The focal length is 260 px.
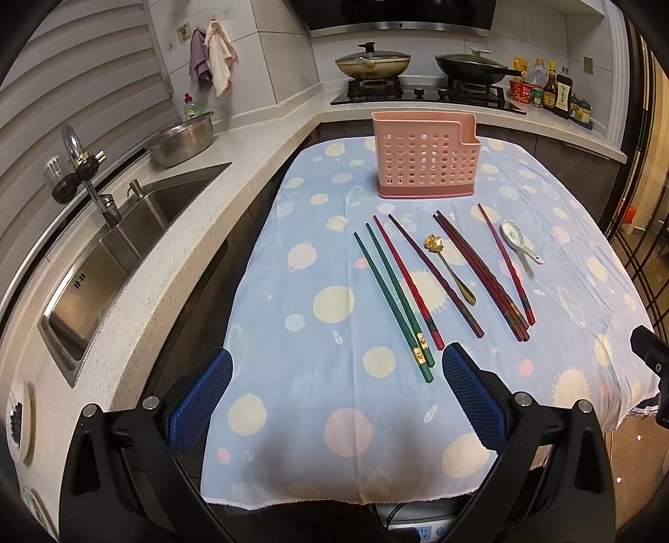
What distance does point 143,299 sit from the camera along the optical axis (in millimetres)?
277

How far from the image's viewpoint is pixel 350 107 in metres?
0.745

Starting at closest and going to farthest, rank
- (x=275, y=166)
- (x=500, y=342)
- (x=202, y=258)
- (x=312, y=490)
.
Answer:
(x=312, y=490) → (x=500, y=342) → (x=202, y=258) → (x=275, y=166)

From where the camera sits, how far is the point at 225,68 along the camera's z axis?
621mm

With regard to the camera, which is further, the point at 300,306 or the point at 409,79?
the point at 409,79

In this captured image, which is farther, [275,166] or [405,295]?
[275,166]

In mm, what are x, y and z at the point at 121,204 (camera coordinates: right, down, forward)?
(-700, -218, 602)

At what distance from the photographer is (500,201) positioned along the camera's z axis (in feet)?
1.301

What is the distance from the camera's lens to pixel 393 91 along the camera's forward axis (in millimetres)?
844

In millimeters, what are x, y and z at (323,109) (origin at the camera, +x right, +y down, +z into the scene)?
(-43, -576, 785)

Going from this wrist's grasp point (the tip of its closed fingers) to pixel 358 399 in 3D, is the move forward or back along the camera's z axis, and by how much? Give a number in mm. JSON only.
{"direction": "forward", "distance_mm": 97}

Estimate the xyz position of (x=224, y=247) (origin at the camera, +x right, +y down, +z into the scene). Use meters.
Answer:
(-0.184, -0.040, 0.400)

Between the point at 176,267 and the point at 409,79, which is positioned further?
the point at 409,79

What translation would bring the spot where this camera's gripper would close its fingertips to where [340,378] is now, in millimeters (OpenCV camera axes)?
(6, 74, 114)

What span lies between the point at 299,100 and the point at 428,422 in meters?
1.120

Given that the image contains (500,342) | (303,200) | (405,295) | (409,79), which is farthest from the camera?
(409,79)

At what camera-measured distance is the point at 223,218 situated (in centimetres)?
38.9

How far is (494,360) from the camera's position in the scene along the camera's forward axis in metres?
0.225

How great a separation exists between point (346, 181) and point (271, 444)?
1.509ft

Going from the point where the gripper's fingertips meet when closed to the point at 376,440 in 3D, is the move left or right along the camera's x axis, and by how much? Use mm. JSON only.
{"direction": "right", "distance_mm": 38}

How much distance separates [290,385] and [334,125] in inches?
32.46

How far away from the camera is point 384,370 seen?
244 mm

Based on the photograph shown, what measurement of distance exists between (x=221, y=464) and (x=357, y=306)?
239mm

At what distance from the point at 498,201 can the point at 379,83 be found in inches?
31.86

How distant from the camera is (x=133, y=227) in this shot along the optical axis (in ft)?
1.908

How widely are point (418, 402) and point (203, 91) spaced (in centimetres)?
110.0

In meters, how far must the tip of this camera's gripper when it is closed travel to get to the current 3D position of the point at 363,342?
0.147
